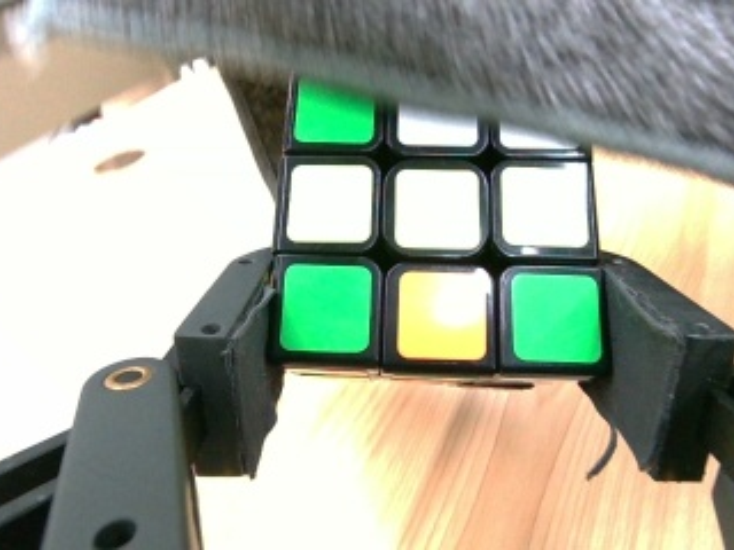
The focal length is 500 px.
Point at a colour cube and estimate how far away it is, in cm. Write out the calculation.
Pixel: (436, 269)
Edge pixels: (275, 223), (598, 245)
Size in the image = √((598 − 275)² + (245 − 223)²) = 324 px
True size ≈ 5.9 cm
Distance = focal length × true size / size in the image = 500 × 5.9 / 324 = 9.1 cm
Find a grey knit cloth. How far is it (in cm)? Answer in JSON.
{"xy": [691, 83], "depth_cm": 9.4}
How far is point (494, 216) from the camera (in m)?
0.091
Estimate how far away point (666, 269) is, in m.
0.227
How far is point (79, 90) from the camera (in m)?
1.516
